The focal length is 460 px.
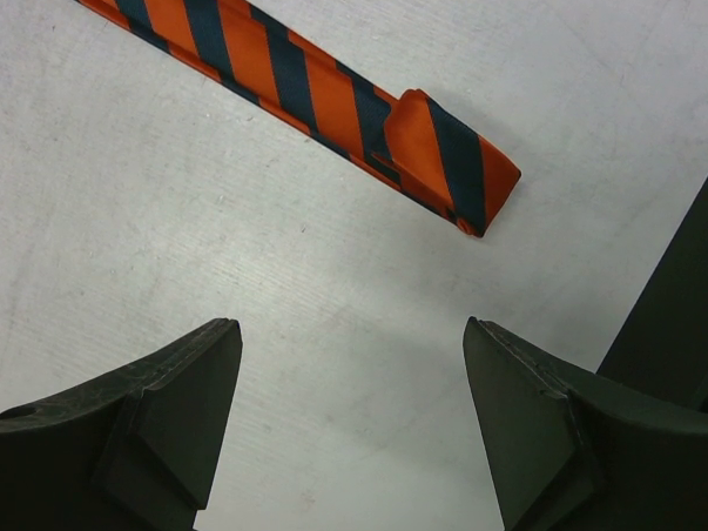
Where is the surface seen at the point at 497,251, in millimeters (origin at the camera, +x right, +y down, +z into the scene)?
(83, -8, 268)

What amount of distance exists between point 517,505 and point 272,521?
253mm

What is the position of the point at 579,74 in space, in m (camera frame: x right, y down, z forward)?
(0.123, -0.104, 0.250)

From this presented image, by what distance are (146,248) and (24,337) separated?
0.363 ft

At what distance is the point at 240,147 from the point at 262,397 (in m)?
0.157

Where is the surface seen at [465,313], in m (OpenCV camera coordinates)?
(0.066, 0.028, 0.275)

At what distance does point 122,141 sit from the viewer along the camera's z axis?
28.1cm

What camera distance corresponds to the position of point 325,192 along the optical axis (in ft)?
0.897

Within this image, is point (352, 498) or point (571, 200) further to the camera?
point (352, 498)

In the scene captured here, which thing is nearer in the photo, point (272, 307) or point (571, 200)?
point (571, 200)

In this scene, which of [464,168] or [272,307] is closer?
[464,168]

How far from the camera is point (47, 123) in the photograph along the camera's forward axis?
284 millimetres

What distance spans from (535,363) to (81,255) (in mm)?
291

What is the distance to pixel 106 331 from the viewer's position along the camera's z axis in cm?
30.1

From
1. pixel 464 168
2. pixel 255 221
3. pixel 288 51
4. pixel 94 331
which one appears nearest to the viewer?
pixel 464 168

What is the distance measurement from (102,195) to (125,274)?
0.168 feet

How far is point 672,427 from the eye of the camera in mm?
60

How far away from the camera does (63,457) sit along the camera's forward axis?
61 mm

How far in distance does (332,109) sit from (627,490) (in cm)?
23.2

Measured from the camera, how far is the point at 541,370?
9.6cm

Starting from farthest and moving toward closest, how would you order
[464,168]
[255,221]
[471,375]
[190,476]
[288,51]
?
[255,221] → [288,51] → [464,168] → [471,375] → [190,476]

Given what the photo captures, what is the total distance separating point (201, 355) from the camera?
0.373 feet

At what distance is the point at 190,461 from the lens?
0.350ft
